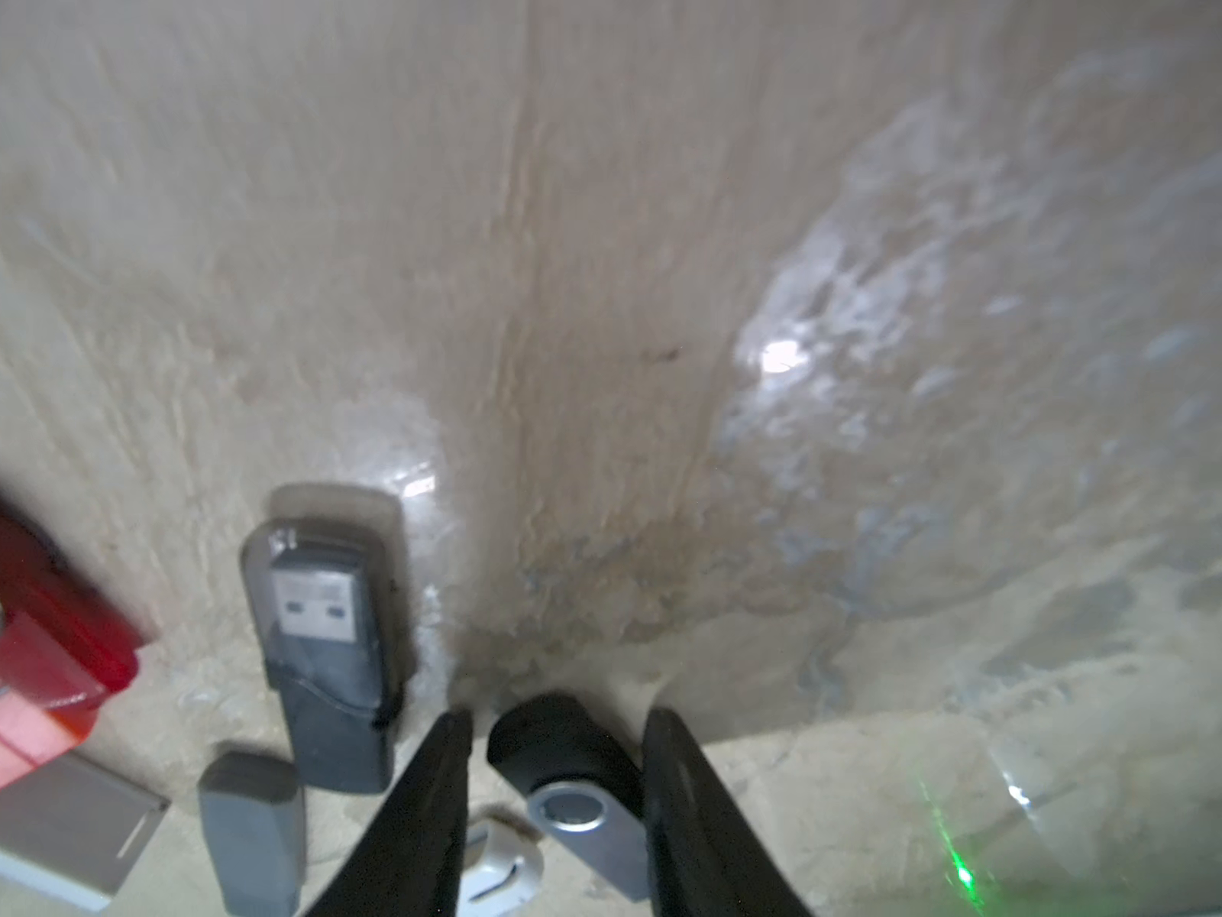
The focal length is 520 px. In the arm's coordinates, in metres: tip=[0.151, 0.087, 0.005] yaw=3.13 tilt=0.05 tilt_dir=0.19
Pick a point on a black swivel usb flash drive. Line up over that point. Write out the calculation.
Black swivel usb flash drive: pixel (572, 765)
Spot straight below the gripper: (558, 747)
Gap right in the image ~ 0.002 m
Gap up in the image ~ 0.001 m
Image right, in the arm's axes = (cos(yaw), sin(yaw)) = (cos(3.13), sin(3.13)) = (-1.000, 0.012)
Image up, in the arm's axes = (-sin(yaw), cos(yaw)) = (-0.012, -1.000)
Move = gap right * image right + gap up * image up = 0.002 * (-1.000, 0.012) + 0.001 * (-0.012, -1.000) = (-0.002, -0.001) m
Goal = tip + move = (0.151, 0.087) + (-0.002, -0.001) = (0.149, 0.086) m
Distance to move = sqrt((-0.002)**2 + (-0.001)**2) = 0.002 m
Lined up to begin with (within 0.02 m)? 0.002 < 0.02, so yes
